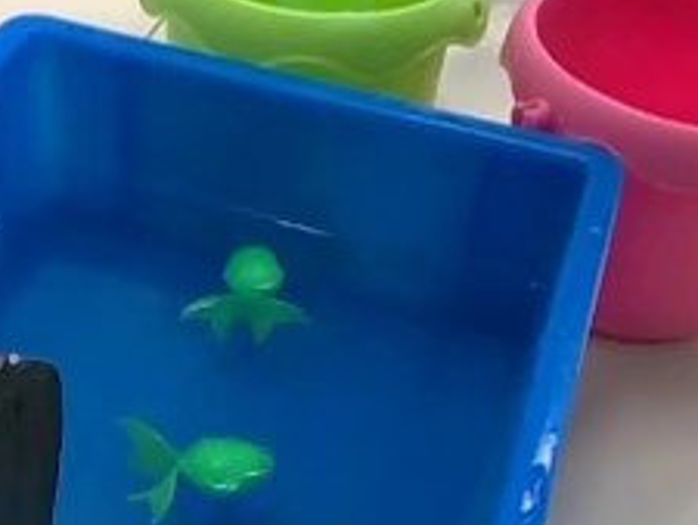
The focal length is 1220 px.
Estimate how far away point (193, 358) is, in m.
0.34
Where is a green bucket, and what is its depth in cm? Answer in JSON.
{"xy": [370, 20], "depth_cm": 35.2}
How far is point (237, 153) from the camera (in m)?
0.35
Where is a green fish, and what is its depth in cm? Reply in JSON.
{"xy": [221, 464], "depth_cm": 30.1}
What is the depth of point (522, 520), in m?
0.23
